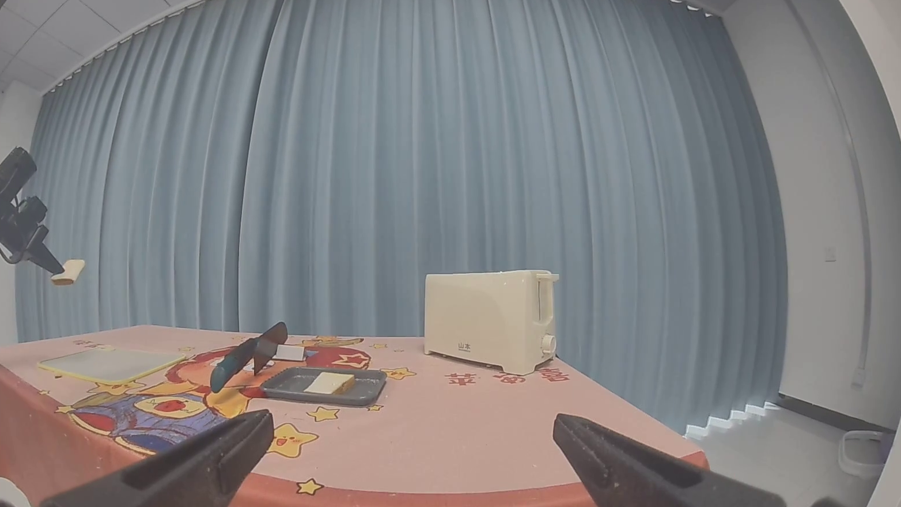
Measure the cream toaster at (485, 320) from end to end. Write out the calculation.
True size ≈ 23.5 cm
Endpoints: (425, 319), (554, 323)
Size in the image = √((554 - 425)² + (323 - 319)²) = 129 px
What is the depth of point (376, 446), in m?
0.250
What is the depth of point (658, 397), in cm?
117.3
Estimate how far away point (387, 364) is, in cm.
51.3
